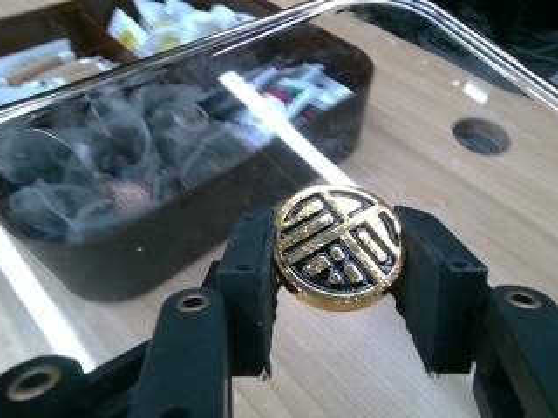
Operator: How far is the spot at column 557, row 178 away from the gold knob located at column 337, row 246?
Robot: Roughly 0.291 metres.
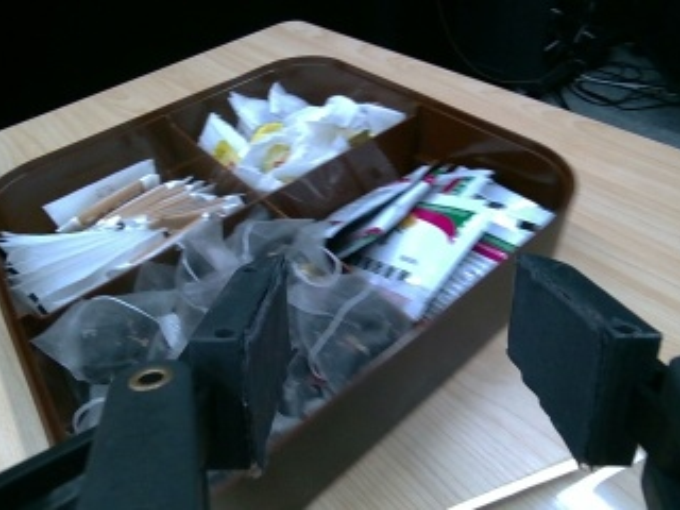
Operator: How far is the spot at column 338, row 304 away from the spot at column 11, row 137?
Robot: Roughly 0.431 metres.
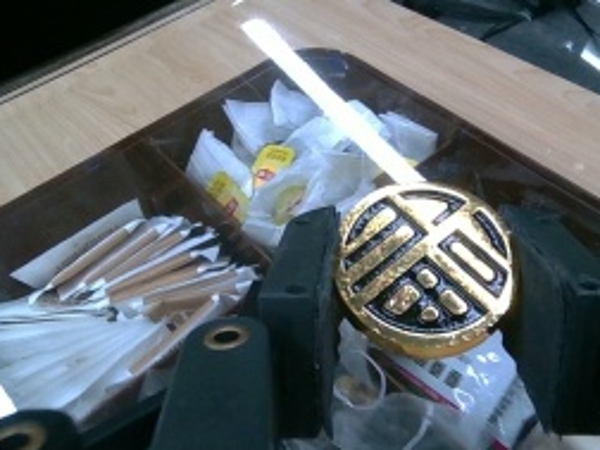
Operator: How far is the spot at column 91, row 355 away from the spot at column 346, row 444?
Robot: Roughly 0.114 metres.
